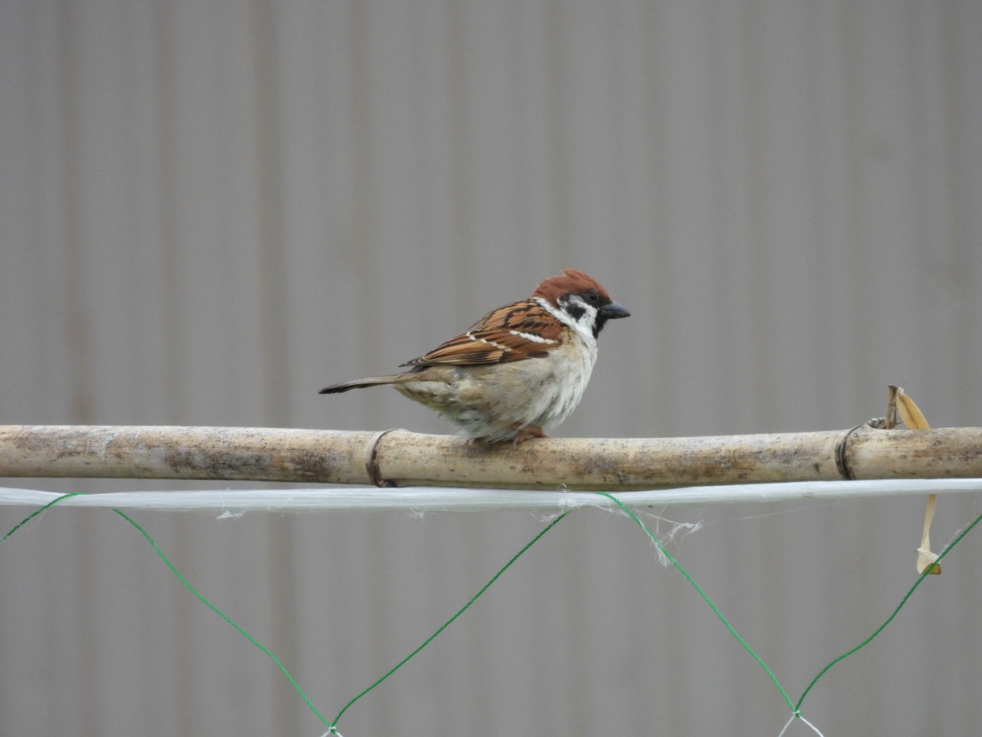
Operator: Would the sparrow near (512, 362) go between two walls 20 millimeters apart? Format: JSON
Robot: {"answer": false}
Operator: I'd like the real length of the sparrow near (512, 362), please. Answer in mm. Format: JSON
Robot: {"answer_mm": 129}
Operator: Quick one: depth of the sparrow near (512, 362) (mm)? Format: JSON
Robot: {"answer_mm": 544}
